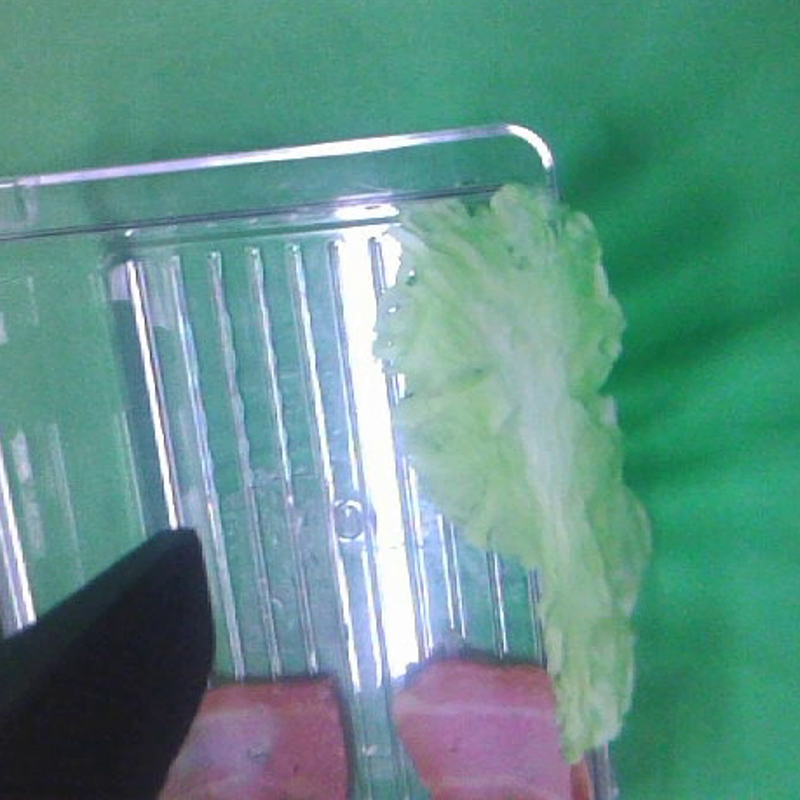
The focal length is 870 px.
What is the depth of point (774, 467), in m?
0.22
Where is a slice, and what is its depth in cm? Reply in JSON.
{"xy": [474, 720], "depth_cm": 23.6}
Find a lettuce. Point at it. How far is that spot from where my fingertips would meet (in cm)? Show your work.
Where the fingertips would meet: pixel (501, 576), depth ~ 12.0 cm
Lettuce: pixel (497, 321), depth ~ 18.1 cm
Ahead = object depth - fingertip depth = 18.1 - 12.0 = 6.1 cm
Right of the fingertips ~ -0.1 cm
Down from the fingertips ~ -3.7 cm
Distance = sqrt(ahead**2 + right**2 + down**2) = sqrt(6.1**2 + (-0.1)**2 + (-3.7)**2) = 7.1 cm
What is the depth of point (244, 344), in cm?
23.3
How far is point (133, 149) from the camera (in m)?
0.23
